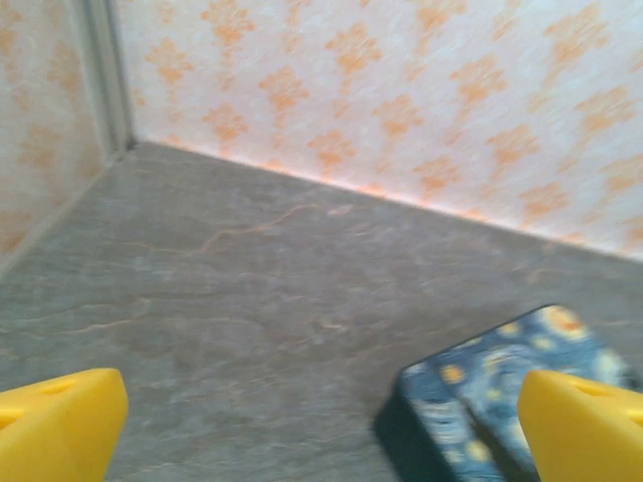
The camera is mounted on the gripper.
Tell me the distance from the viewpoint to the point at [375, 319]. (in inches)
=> roughly 14.8 inches
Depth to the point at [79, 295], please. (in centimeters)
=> roughly 34.0 centimeters
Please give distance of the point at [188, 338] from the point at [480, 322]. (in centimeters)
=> roughly 27.9 centimeters
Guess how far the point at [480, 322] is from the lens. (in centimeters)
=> roughly 39.4 centimeters
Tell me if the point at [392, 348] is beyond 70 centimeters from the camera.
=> no
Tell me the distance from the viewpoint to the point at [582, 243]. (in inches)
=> roughly 20.8 inches
